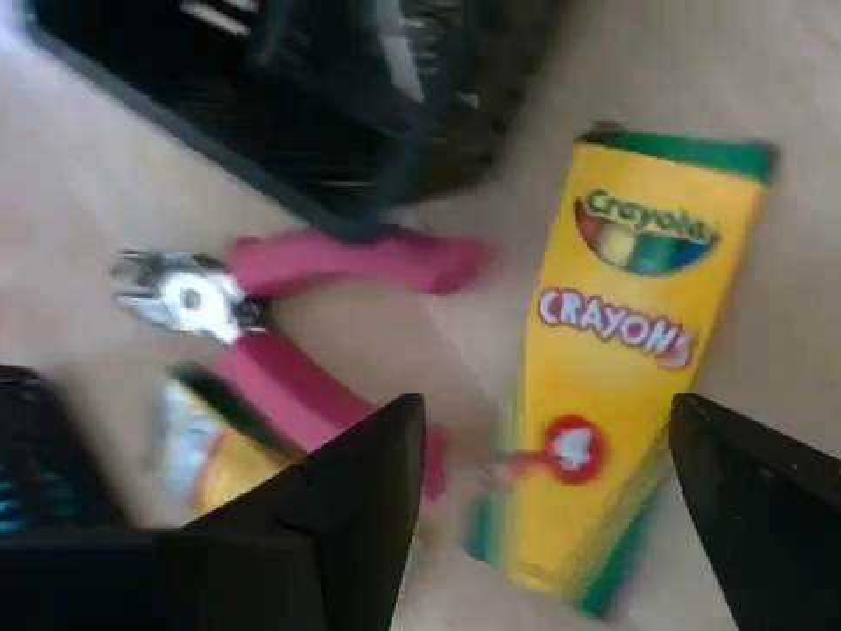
> You're trying to reach the yellow crayon box seen at (629, 370). Move left or right?
right
> What's the depth to the yellow crayon box seen at (629, 370) (centimeters)? A rough figure will do.
about 12cm
